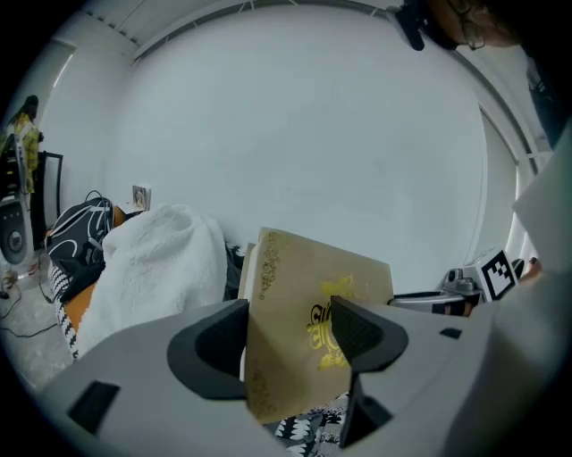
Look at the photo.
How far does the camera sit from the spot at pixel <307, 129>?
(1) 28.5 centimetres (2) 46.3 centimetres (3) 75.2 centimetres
2
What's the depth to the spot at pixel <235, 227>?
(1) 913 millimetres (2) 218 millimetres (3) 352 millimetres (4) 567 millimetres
4
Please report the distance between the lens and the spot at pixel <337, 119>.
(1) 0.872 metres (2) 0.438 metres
2
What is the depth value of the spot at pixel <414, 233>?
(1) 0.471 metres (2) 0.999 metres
1
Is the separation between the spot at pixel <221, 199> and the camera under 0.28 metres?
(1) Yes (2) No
2
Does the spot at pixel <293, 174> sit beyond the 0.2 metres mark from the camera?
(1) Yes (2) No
1
